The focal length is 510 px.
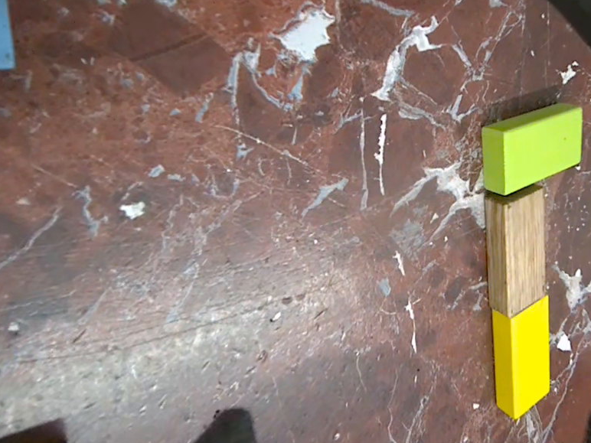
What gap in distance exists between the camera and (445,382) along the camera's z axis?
0.264 metres

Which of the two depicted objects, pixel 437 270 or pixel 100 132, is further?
pixel 437 270

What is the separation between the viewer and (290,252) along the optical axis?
0.205 m

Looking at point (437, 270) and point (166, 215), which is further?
point (437, 270)

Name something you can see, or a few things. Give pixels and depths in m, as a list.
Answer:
- wood block [513, 252]: 0.241 m
- yellow block [520, 362]: 0.265 m
- lime block [532, 148]: 0.229 m

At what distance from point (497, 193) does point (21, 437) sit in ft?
0.645

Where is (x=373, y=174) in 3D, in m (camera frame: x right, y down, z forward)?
(0.033, -0.018, 0.211)

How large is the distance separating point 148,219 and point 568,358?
0.272m

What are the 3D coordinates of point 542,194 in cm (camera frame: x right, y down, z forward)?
(12.5, -1.2, 24.1)

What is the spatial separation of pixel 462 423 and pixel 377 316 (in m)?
0.094

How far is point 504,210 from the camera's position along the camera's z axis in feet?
0.762

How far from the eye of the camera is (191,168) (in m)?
0.180

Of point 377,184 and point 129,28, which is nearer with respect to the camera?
point 129,28

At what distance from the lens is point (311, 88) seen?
0.189 meters

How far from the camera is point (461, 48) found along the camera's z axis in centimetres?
21.3

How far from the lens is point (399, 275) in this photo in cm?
23.2

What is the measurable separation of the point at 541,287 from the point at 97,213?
20.9 centimetres

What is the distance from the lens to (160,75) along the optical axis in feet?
0.550
